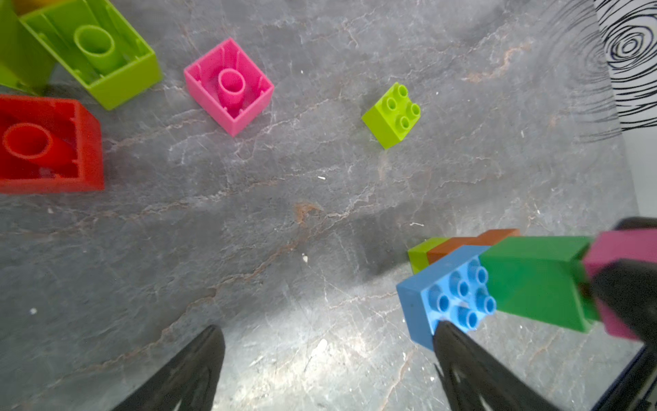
Prompt: With 12 o'clock as straight ahead, which is closer to the direction of the square red lego brick at (58,130) for a viewer at the camera looking where it looks: 3 o'clock or 9 o'clock?
Response: 9 o'clock

Prompt: A tool is carried from the square red lego brick at (58,130) straight over to the blue brick at (446,293). Does it head right or left in the picture?
Response: right

Prompt: Measuring in pixels up from the bottom edge of the photo, is the blue brick at (446,293) at a greater height than the square red lego brick at (58,130)?
Response: no

Prompt: After rotating the image a quarter turn to the left, would the blue brick at (446,293) sit below or above the pink brick at (229,86)?
Response: above

Prompt: Suppose the gripper picks items starting from the bottom of the frame and working up. Which of the green square lego brick at (391,117) or the blue brick at (446,293) does it pick first?
Response: the blue brick

Prompt: In the camera view, does sliding the pink brick at (229,86) away from the green square lego brick at (391,117) mean moving it left or right?
Response: left

